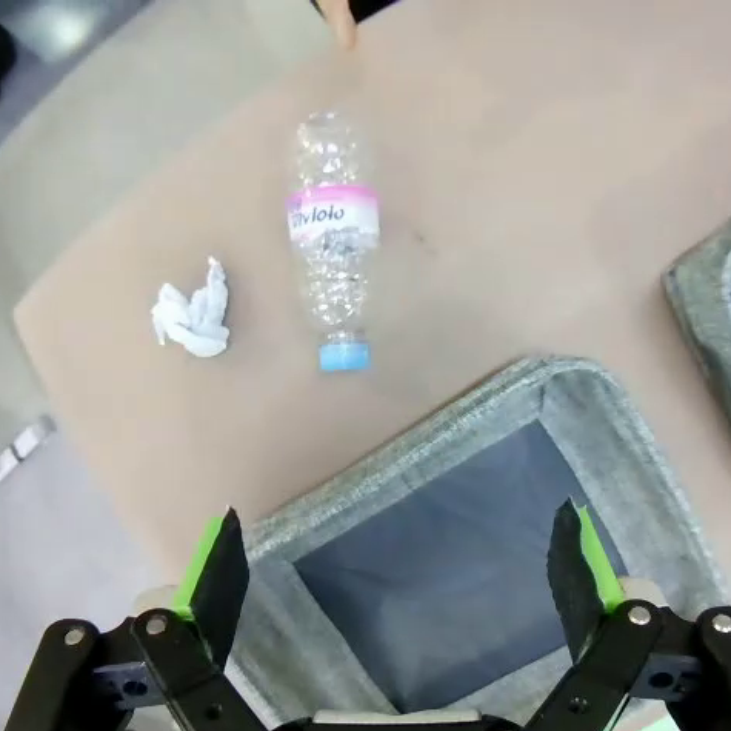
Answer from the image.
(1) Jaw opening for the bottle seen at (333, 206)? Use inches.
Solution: 2.1 inches
